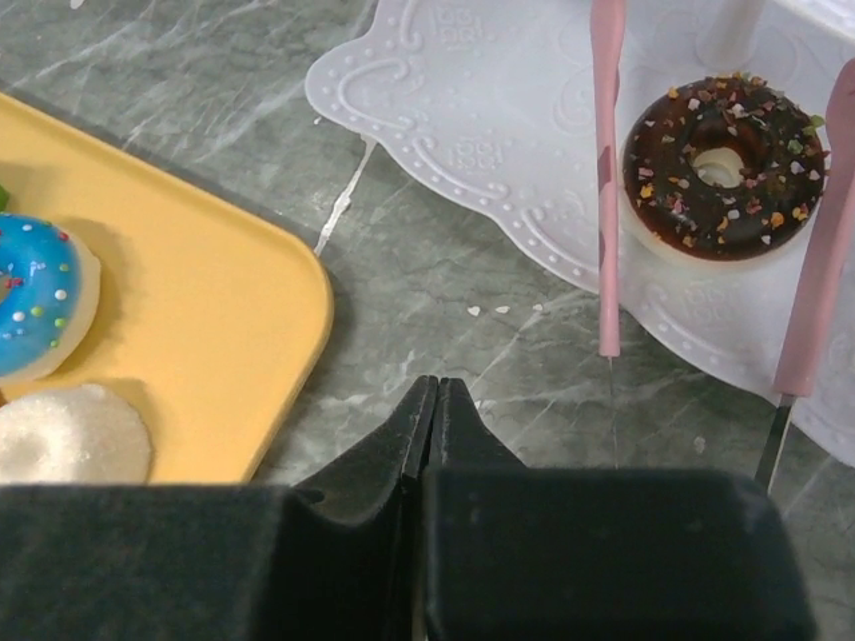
> how far away is the chocolate donut @ x=722, y=119 from the camera in this shot
In centimetres, please.
19.7 centimeters
> Can you estimate how wide the chocolate donut @ x=722, y=119 actually is, in centimetres?
6.3 centimeters
> Measure the straight-line distance from the white round pastry @ x=64, y=434 to the chocolate donut @ x=722, y=119. In centimetres, please.
25.3 centimeters
